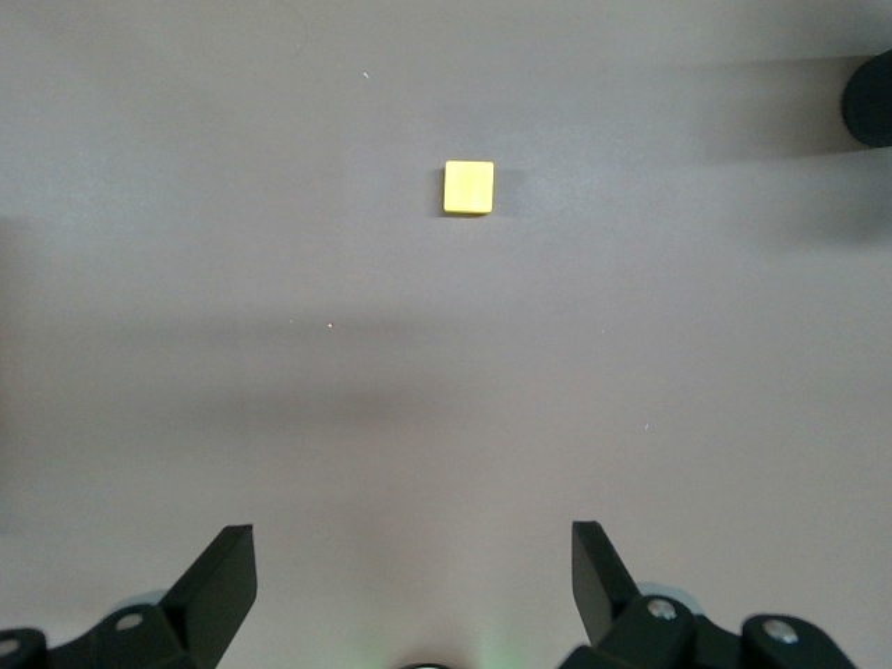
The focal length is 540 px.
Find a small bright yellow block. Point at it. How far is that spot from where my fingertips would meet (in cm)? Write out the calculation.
Where the fingertips would meet: pixel (414, 533), depth: about 16.4 cm
Small bright yellow block: pixel (468, 177), depth: about 54.6 cm
Forward = object depth - fingertip depth = 54.6 - 16.4 = 38.2 cm
Right of the fingertips: about 3.0 cm
Down from the fingertips: about -22.1 cm
Distance = sqrt(forward^2 + right^2 + down^2) = sqrt(38.2^2 + 3.0^2 + (-22.1)^2) = 44.2 cm
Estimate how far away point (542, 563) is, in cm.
66.7
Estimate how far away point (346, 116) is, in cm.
58.0
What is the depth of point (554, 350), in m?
0.62
